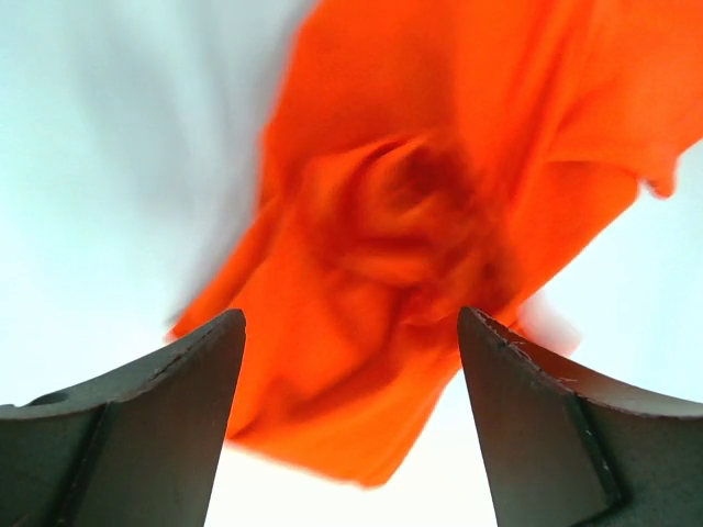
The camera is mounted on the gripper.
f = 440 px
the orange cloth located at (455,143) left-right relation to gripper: right
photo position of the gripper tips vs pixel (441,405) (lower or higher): higher
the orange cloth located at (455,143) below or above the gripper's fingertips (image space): above
